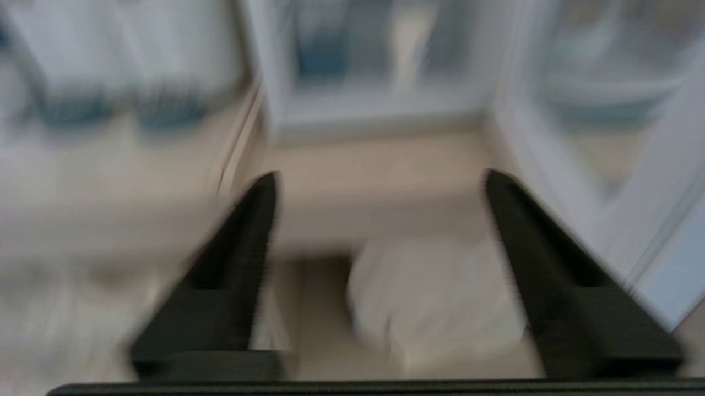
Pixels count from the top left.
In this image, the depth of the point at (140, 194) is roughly 481 millimetres.
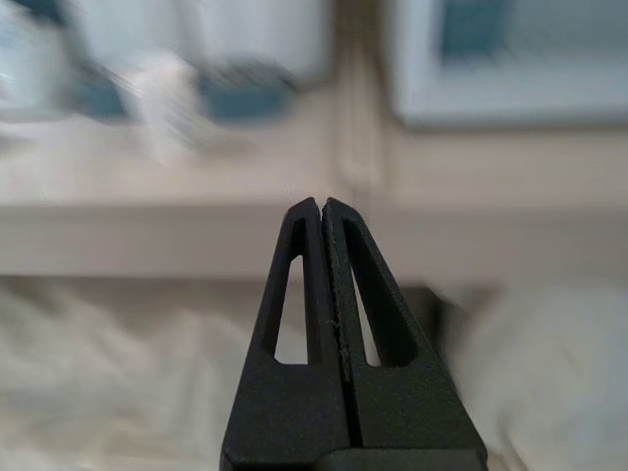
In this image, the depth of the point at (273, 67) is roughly 676 millimetres.
